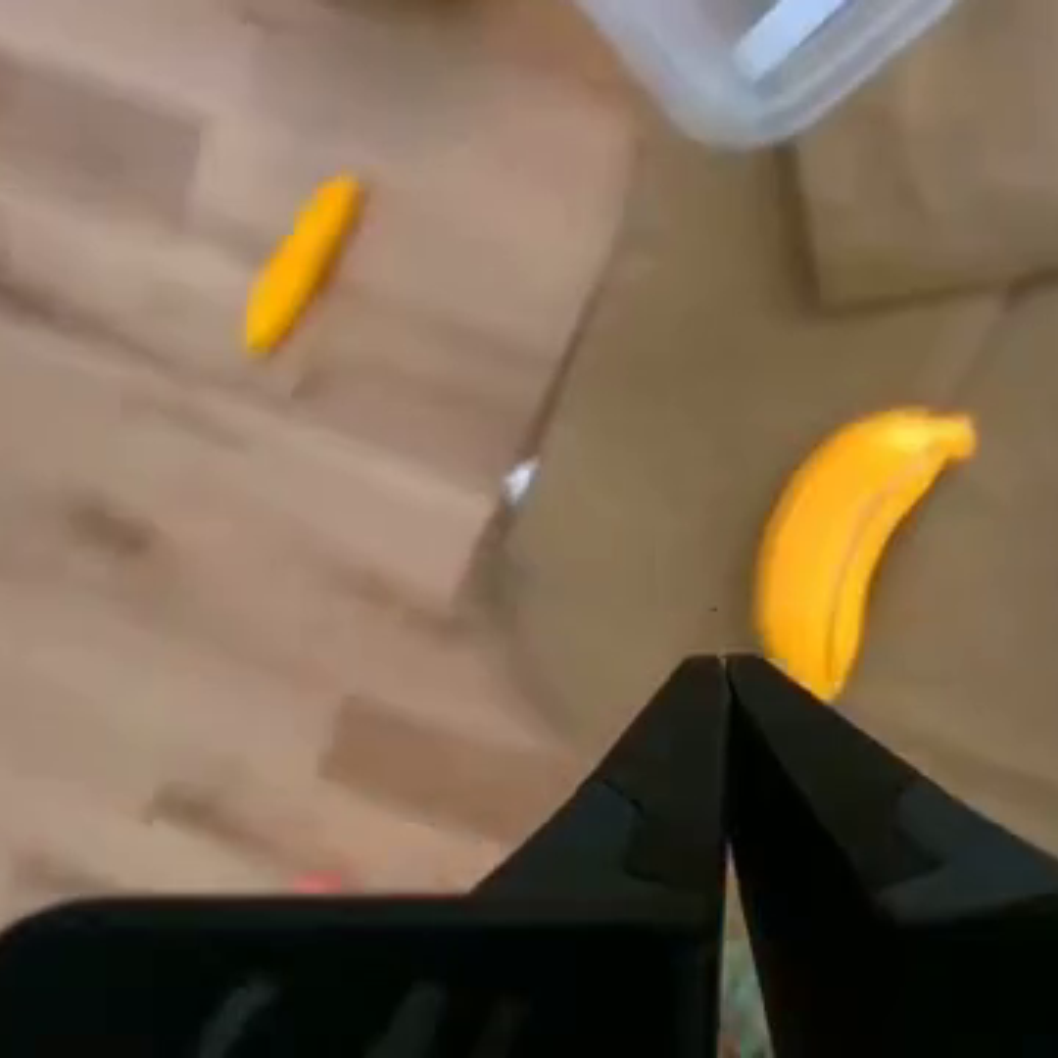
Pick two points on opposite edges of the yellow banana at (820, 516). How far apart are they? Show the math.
Physical size ≈ 3.8 cm
Endpoints: (781, 495), (886, 553)
Size in pixels = sqrt((886 - 781)^2 + (553 - 495)^2) = 120 px
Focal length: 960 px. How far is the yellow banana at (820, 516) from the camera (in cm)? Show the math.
Depth = focal length * physical size / size in pixels = 960 * 3.8 / 120 = 30.4 cm
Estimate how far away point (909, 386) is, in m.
0.299
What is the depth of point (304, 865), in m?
0.383
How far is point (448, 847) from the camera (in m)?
0.372
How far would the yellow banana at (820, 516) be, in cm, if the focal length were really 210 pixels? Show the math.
Depth = focal length * physical size / size in pixels = 210 * 3.8 / 120 = 6.7 cm
